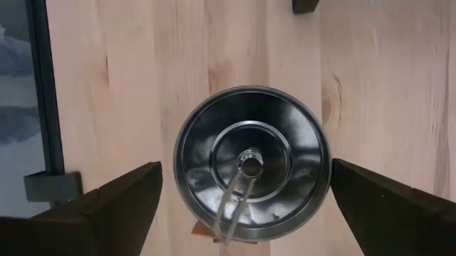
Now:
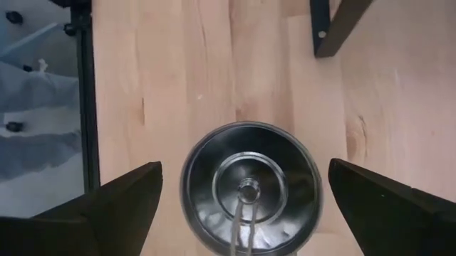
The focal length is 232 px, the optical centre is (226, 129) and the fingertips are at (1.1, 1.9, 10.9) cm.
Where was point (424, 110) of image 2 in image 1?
[399, 73]
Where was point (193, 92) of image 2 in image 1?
[162, 48]
